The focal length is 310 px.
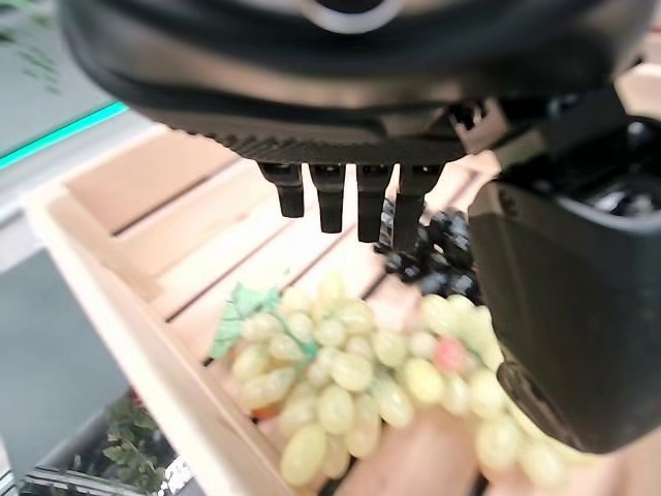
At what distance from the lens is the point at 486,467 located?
17.2cm

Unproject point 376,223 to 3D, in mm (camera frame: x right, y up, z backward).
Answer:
(15, 16, -146)

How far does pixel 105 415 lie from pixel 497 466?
0.275m

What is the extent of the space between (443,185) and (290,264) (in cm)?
17.5

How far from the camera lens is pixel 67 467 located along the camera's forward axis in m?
0.222

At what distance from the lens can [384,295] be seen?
259 millimetres

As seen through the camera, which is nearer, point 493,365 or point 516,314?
point 516,314

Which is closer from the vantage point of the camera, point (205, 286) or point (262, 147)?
point (262, 147)

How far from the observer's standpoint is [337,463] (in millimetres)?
182

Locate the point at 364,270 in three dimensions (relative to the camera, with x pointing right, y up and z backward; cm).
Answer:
(1.8, -1.1, -27.7)

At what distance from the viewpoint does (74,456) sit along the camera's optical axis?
226mm

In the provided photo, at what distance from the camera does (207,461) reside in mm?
103

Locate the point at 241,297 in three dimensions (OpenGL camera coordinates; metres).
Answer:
(-0.086, -0.032, -0.262)

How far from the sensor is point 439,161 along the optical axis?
76 mm

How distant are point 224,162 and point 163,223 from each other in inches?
3.37

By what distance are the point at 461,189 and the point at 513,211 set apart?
0.275 meters

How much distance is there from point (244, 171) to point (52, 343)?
0.248 m

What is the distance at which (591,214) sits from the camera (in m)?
0.051

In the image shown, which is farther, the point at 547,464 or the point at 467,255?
the point at 467,255

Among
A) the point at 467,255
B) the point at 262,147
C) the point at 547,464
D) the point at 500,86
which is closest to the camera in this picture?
the point at 500,86

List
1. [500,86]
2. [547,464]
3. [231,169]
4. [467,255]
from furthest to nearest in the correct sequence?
[231,169], [467,255], [547,464], [500,86]

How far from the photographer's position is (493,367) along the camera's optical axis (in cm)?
17.7
